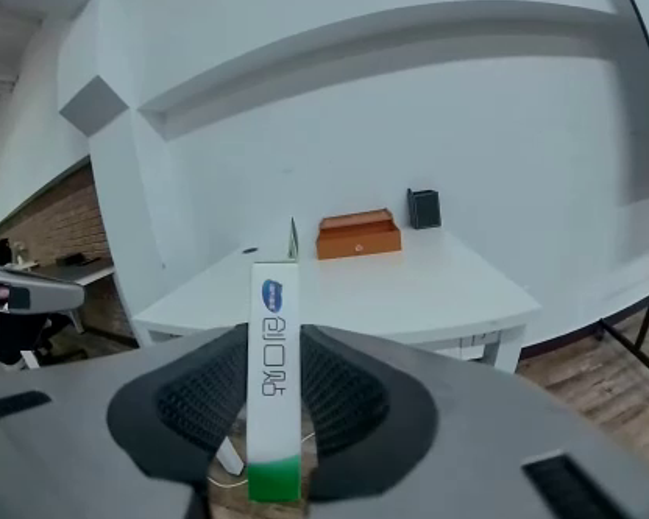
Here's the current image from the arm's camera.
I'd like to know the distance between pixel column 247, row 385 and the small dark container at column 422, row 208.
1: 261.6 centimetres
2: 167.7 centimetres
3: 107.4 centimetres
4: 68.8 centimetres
3
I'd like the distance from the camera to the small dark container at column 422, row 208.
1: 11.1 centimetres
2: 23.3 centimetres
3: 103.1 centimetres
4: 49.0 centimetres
3
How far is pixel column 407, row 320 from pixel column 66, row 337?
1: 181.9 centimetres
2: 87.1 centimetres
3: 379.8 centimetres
3
